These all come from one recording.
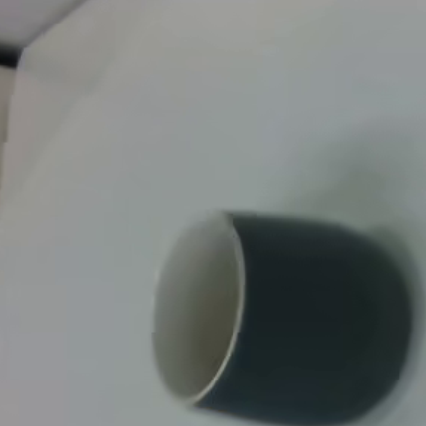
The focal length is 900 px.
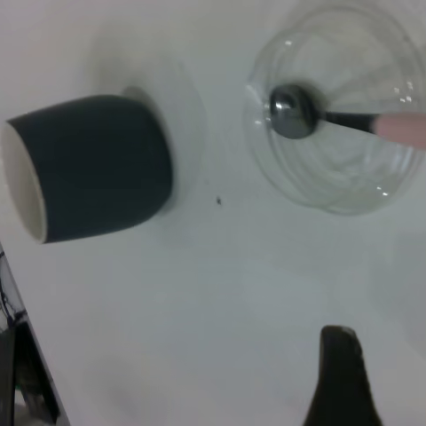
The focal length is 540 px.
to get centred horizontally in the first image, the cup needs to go left.
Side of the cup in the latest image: left.
